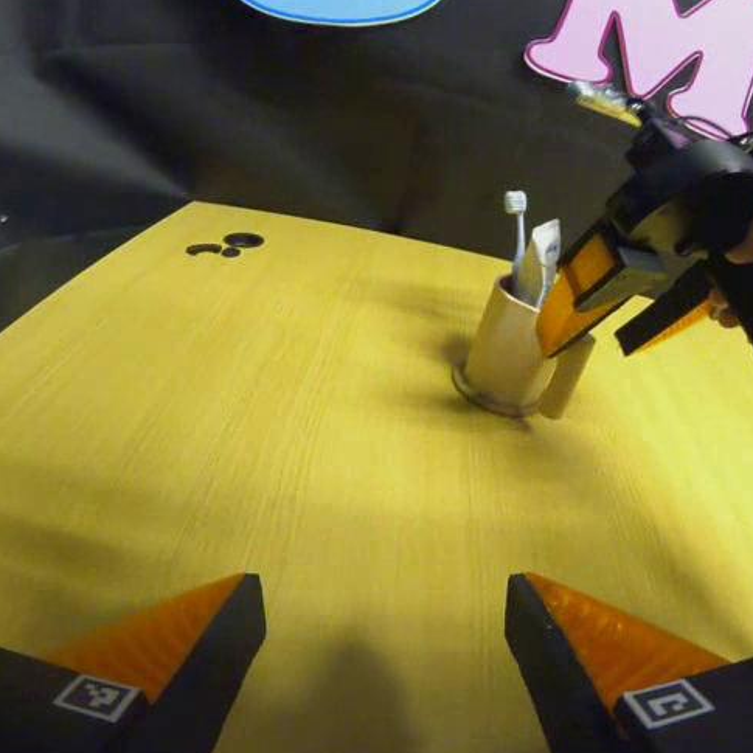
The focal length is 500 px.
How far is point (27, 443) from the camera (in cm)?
27.8
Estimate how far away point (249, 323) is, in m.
0.468
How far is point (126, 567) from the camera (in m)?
0.230
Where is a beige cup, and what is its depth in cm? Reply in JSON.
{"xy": [514, 382], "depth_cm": 40.9}
